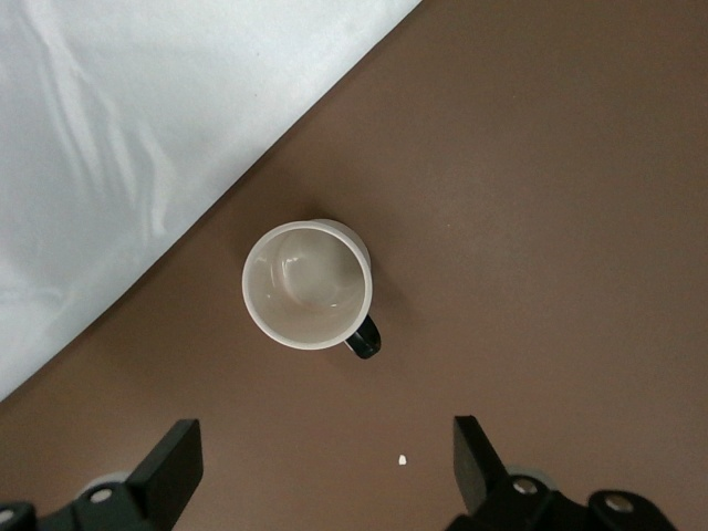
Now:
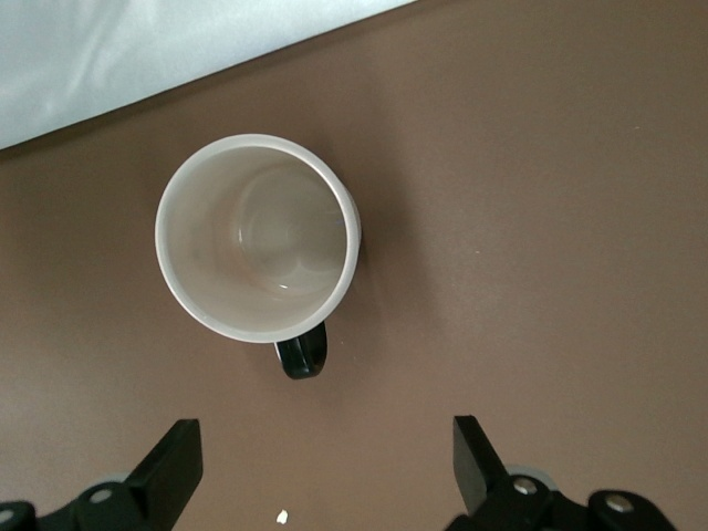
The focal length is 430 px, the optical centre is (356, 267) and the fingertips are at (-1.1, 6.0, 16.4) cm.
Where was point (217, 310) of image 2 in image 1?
[301, 336]
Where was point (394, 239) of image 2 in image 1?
[390, 241]
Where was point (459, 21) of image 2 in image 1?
[366, 84]
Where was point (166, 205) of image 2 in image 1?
[246, 289]
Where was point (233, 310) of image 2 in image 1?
[311, 332]
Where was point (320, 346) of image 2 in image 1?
[373, 331]
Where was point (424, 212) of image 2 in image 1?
[401, 215]
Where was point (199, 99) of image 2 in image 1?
[224, 210]
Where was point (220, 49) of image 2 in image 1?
[225, 174]
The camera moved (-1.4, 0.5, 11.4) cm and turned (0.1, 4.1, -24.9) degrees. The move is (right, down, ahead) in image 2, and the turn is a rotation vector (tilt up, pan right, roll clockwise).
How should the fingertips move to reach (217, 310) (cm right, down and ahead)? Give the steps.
In image 1: (301, 336)
Lens distortion: small
With the camera's turn undone = (301, 336) rotated by (-0.1, -4.1, 24.9) degrees = (246, 301)
Shift in x = 246 − 217 = 29 px
Pixels from centre = 246 − 356 = -110 px
Depth = (focal length × move right − pixels from centre × move ahead) ÷ shift = (430 × (-1.4) − (-110) × 11.4) ÷ 29 = (-602 − (-1254)) ÷ 29 = 652 ÷ 29 = 22.5 cm
Right of the camera = (x − centre x) × depth ÷ focal length = (217 − 356) × 22.5 ÷ 430 = -7.3 cm
Down from the camera = (y − centre y) × depth ÷ focal length = (310 − 267) × 22.5 ÷ 430 = 2.2 cm
From the fingertips = (right, down, depth) − fingertips = (-7.3, 2.2, 22.5) − (-1.1, 6.0, 16.4) = (-6.2, -3.8, 6.1) cm
Would closing now pinch that exact spot? no
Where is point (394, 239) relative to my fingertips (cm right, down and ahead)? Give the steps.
In image 1: (390, 241)
Lens distortion: small
With the camera's turn undone = (390, 241) rotated by (-0.1, -4.1, 24.9) degrees = (368, 252)
Shift in x = 368 − 394 = -26 px
Pixels from centre = 368 − 356 = 12 px
Depth = (focal length × move right − pixels from centre × move ahead) ÷ shift = (430 × (-1.4) − 12 × 11.4) ÷ (-26) = (-602 − 136.8) ÷ (-26) = -738.8 ÷ (-26) = 28.4 cm
Right of the camera = (x − centre x) × depth ÷ focal length = (394 − 356) × 28.4 ÷ 430 = 2.5 cm
Down from the camera = (y − centre y) × depth ÷ focal length = (239 − 267) × 28.4 ÷ 430 = -1.8 cm
From the fingertips = (right, down, depth) − fingertips = (2.5, -1.8, 28.4) − (-1.1, 6.0, 16.4) = (3.6, -7.8, 12.0) cm
Would closing now pinch that exact spot? no
